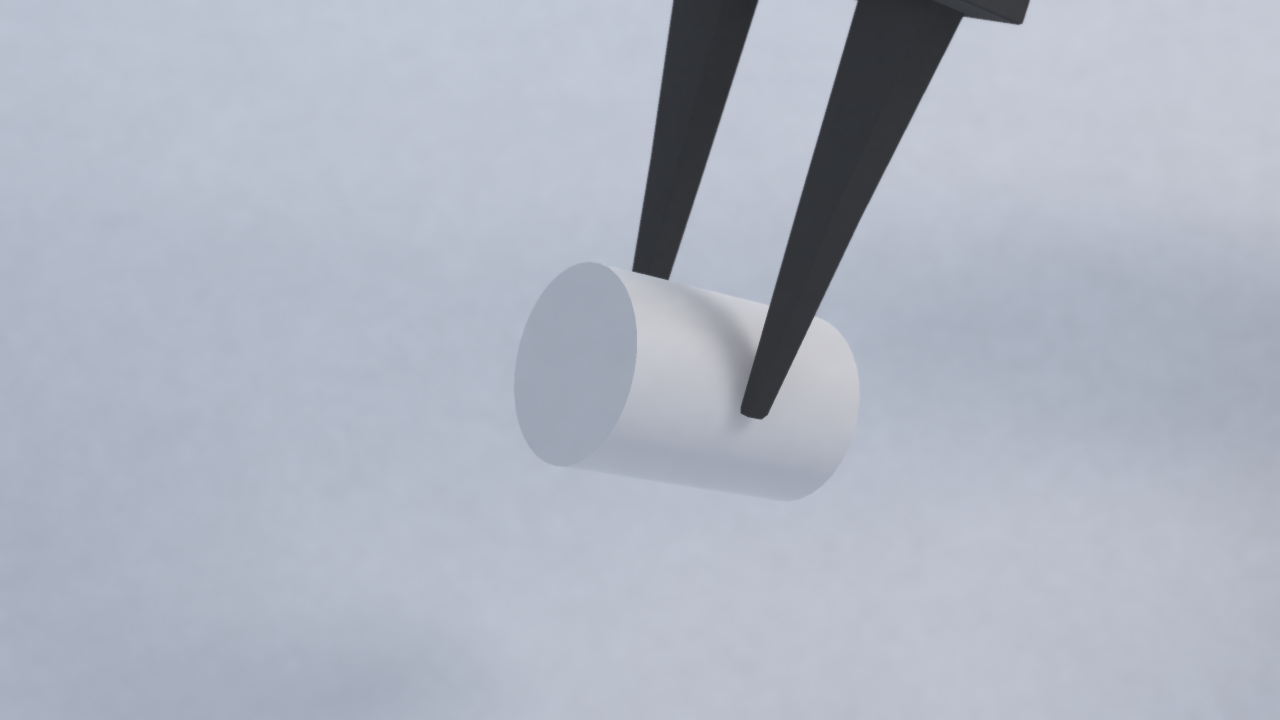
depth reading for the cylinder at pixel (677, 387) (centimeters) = 39
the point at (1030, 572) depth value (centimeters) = 52
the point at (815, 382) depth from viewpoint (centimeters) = 42
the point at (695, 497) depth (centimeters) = 55
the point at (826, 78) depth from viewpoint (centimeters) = 78
